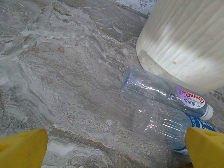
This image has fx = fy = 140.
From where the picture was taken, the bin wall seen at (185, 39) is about 20.5 centimetres away.
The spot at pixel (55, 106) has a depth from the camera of 21.4 centimetres.
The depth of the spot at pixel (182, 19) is 19.8 centimetres.
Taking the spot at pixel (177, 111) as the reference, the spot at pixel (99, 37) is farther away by 10.0 centimetres.
